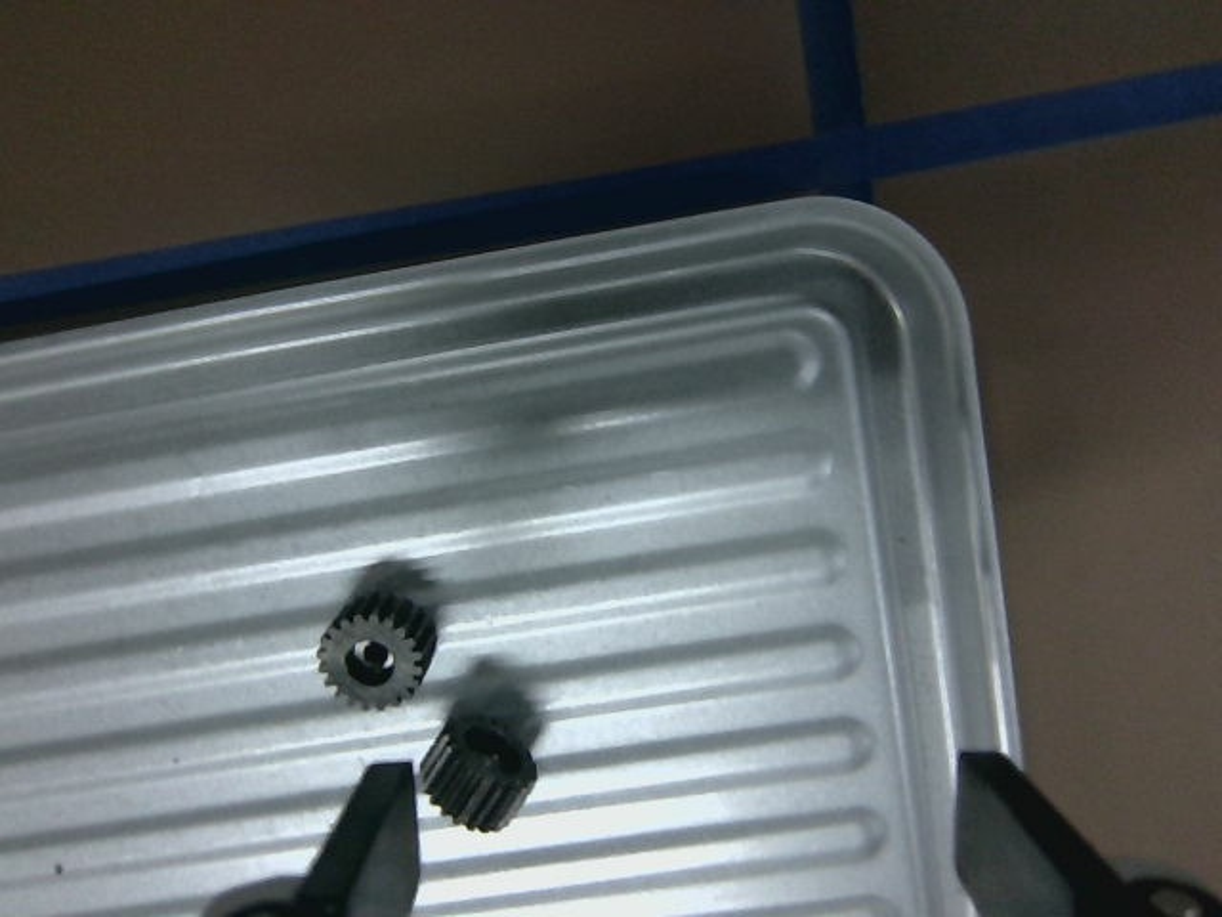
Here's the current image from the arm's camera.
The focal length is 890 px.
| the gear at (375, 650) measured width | 20 millimeters. |
